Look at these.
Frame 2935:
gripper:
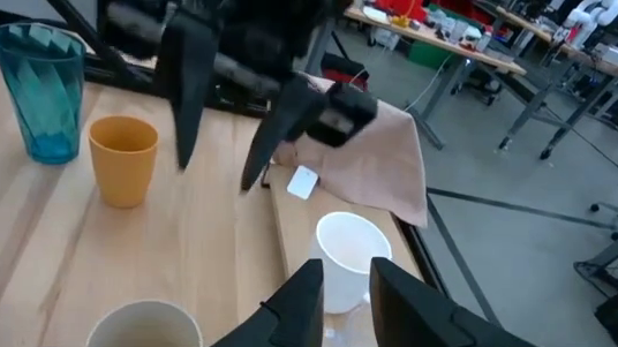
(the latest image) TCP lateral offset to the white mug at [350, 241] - right: 3.2 cm
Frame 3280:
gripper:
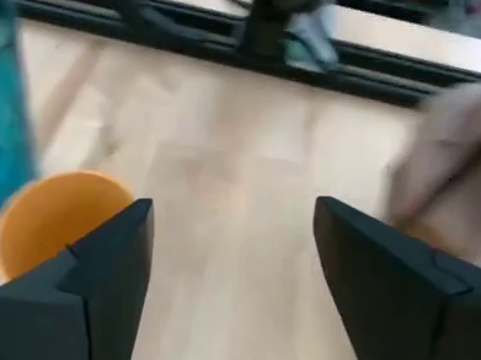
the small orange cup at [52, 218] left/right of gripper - left
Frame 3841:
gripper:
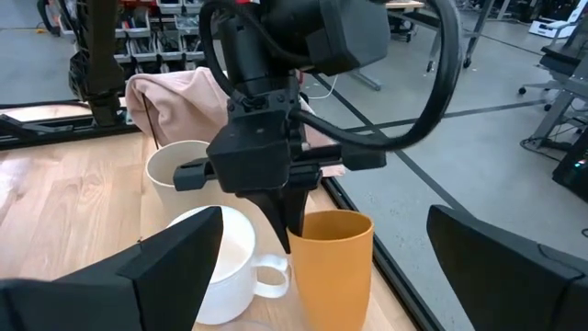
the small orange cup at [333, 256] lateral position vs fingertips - right: 2.0 cm
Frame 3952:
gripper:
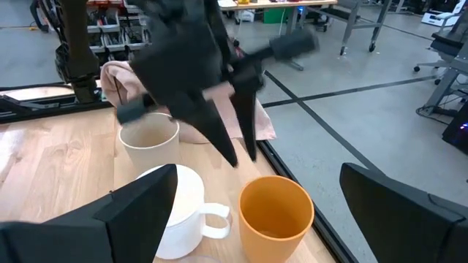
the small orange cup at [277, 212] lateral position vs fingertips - right: 4.2 cm
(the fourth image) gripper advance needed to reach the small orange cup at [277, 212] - 14.3 cm
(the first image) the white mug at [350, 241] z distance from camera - 39.5 cm
